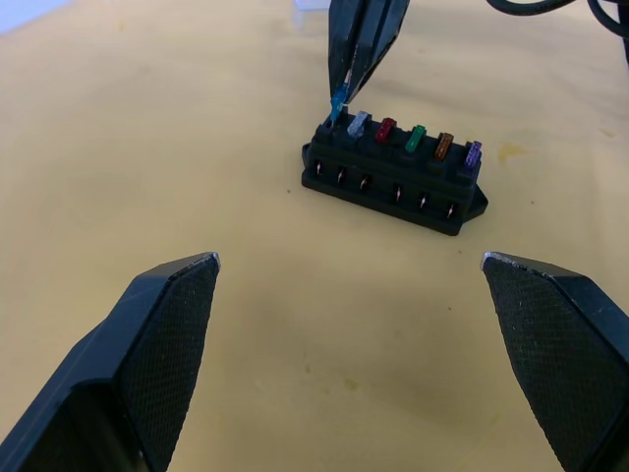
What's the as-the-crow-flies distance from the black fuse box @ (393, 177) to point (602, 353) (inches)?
approximately 6.3 inches
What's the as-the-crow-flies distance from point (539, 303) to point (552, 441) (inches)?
approximately 1.0 inches
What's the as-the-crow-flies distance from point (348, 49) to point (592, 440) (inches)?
approximately 7.7 inches
